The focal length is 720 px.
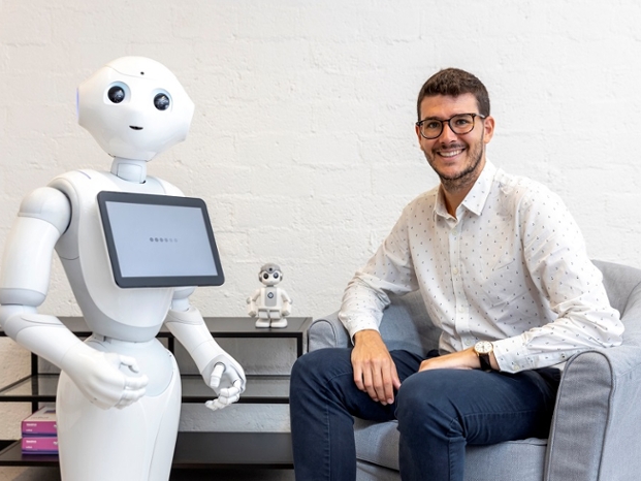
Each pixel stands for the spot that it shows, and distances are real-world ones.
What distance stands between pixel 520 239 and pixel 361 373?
0.56 metres

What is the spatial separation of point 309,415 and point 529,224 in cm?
76

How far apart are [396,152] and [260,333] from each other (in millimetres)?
911

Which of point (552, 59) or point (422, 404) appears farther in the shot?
point (552, 59)

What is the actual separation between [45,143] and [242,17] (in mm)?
920

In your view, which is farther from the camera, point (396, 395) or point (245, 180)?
point (245, 180)

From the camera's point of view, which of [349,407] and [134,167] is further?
[349,407]

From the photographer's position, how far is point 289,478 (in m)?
2.76

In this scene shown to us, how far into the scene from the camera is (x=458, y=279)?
6.70ft

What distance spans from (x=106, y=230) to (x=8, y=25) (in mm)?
1876

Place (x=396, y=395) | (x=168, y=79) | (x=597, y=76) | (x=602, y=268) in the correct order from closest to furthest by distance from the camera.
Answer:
(x=168, y=79)
(x=396, y=395)
(x=602, y=268)
(x=597, y=76)

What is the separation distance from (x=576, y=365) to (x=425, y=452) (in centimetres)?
40

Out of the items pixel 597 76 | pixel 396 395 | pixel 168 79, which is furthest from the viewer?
pixel 597 76

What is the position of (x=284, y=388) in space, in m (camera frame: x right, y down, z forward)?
(-0.13, 0.55, 2.67)

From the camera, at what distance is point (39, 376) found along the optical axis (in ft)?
9.25

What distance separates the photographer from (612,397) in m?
1.56

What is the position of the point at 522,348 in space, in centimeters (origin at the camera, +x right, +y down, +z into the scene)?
(50, 26, 175)

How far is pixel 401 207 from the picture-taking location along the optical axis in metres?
2.84

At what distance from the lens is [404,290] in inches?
89.6

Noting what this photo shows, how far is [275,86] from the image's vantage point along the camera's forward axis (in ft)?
9.24

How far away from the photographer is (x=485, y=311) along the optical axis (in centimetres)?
201

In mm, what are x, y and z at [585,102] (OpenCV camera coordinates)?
(1024, -532, 2758)

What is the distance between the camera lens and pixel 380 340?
204 cm
